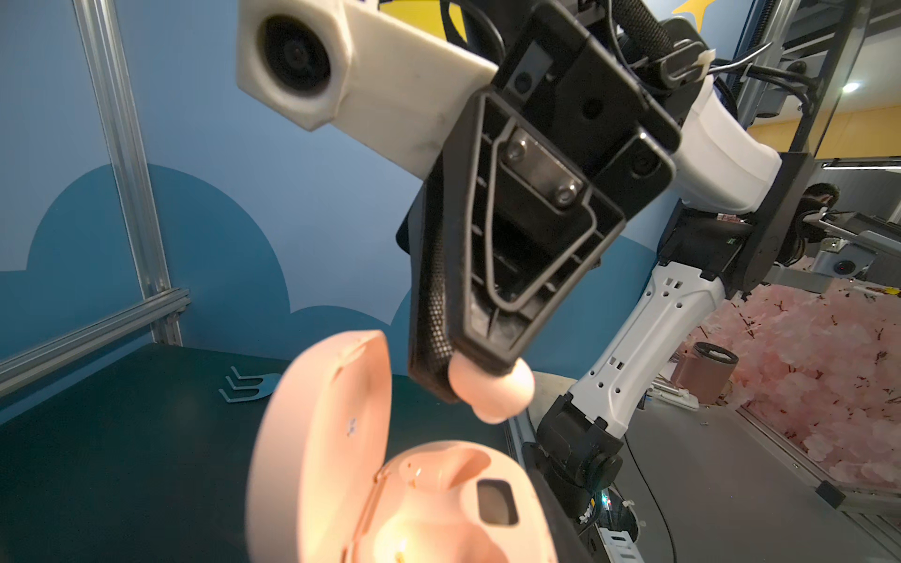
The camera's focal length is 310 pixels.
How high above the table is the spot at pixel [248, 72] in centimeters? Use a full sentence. The spot at pixel [248, 72] is 39.2 cm above the table.
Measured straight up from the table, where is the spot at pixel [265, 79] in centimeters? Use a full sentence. Measured up from the table, the spot at pixel [265, 79] is at 39.1 cm.
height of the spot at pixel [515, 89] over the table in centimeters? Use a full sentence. Measured up from the table, the spot at pixel [515, 89] is at 40.1 cm.
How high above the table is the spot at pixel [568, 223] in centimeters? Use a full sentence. Relative to the table, the height of the spot at pixel [568, 223] is 36.5 cm.
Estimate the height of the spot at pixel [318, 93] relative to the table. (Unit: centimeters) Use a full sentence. Measured up from the table, the spot at pixel [318, 93] is at 39.1 cm.
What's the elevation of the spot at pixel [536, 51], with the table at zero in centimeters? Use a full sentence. Measured up from the table, the spot at pixel [536, 51] is at 41.1 cm.
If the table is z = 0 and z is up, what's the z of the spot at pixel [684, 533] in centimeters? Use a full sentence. The spot at pixel [684, 533] is 0.0 cm above the table.
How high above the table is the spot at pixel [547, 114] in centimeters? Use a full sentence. The spot at pixel [547, 114] is 39.5 cm above the table.
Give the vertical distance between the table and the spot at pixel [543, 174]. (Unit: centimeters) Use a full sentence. Measured up from the table, the spot at pixel [543, 174] is at 37.8 cm.
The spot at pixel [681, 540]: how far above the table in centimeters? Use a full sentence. Measured up from the table, the spot at pixel [681, 540] is at 0.0 cm.
